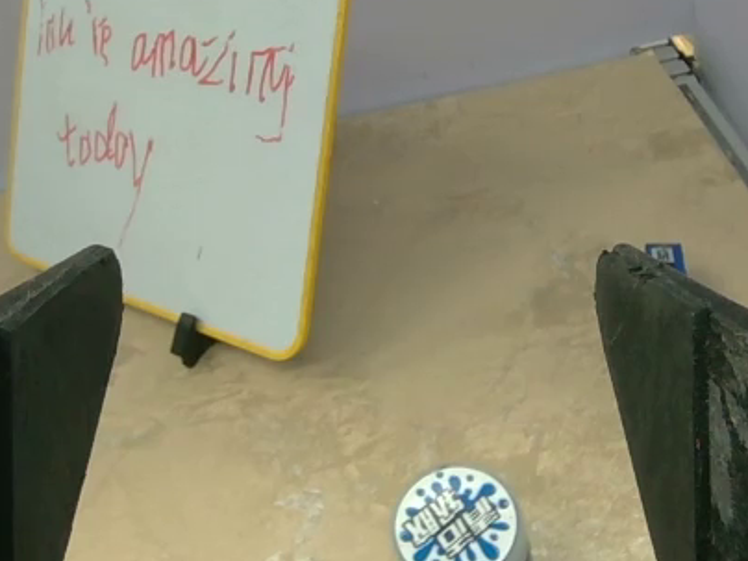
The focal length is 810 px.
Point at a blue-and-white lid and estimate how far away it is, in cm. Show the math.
Pixel: (460, 534)
Edges: (399, 553), (521, 521)
Span in pixels = √((521 − 399)² + (553 − 521)²) = 126 px
Real span ≈ 5.9 cm
Distance = focal length × real span ÷ span in pixels = 810 × 5.9 ÷ 126 = 37.9 cm
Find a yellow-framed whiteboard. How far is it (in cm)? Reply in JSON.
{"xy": [180, 136], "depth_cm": 59.2}
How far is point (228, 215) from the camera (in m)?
0.566
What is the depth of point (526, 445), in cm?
48.1
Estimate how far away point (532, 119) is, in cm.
73.8
